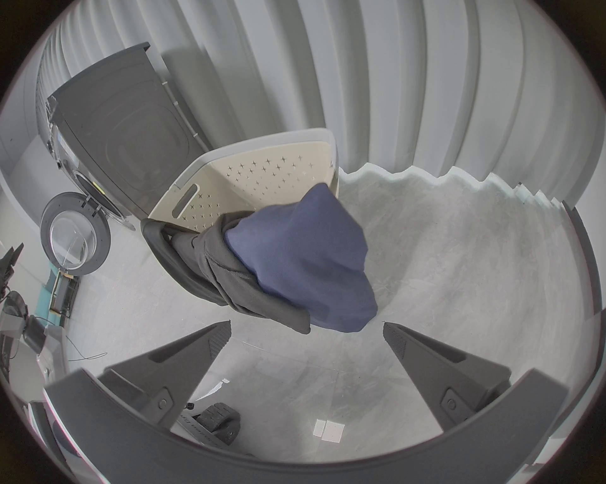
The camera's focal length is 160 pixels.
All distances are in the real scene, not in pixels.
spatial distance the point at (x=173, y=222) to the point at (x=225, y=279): 11 inches
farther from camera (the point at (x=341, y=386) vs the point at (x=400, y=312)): the point at (x=400, y=312)
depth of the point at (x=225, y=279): 7 inches
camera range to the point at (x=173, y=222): 13 inches
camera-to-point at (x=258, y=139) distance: 13 inches
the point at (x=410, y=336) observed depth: 3 inches
